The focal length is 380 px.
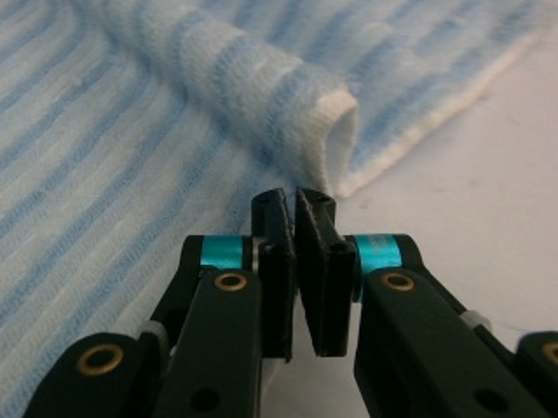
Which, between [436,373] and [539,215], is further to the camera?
[539,215]

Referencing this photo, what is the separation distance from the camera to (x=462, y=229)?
124mm

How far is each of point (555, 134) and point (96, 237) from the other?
0.545 feet

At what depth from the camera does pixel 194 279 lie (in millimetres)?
73

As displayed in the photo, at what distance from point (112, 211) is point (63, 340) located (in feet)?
0.12

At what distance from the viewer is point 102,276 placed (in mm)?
101

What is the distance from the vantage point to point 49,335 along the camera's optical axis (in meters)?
0.09

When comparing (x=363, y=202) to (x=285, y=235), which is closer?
(x=285, y=235)

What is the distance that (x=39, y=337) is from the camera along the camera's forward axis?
9.1 centimetres

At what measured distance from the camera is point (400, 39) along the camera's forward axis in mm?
168

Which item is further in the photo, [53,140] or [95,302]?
[53,140]

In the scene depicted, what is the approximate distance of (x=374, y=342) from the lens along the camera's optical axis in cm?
6.8

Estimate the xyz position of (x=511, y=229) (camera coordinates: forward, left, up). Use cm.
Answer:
(12.6, -7.4, -0.6)

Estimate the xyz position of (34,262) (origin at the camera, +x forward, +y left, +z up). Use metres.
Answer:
(0.100, 0.068, -0.015)

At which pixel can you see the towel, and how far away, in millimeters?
(13, 190), 110 millimeters

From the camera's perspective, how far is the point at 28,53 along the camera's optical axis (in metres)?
0.14

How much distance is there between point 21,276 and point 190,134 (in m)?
0.07

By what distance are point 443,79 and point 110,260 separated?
0.14 m
